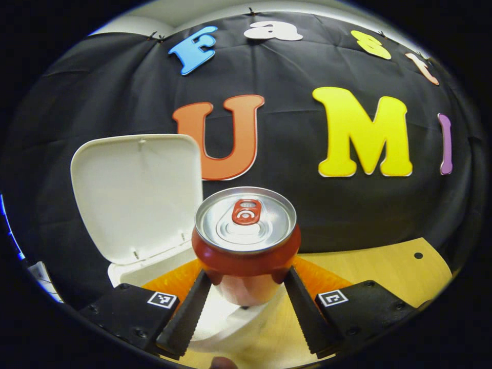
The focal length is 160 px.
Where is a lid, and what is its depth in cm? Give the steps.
Pixel: (245, 218)
Edges: (195, 220), (295, 220)
Span in the image = 295 - 195 = 100 px
Real span ≈ 5.9 cm
Depth = focal length × real span / span in the image = 160 × 5.9 / 100 = 9.4 cm
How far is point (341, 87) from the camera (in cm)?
33.8
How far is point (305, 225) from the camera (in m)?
0.476
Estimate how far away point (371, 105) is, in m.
0.324
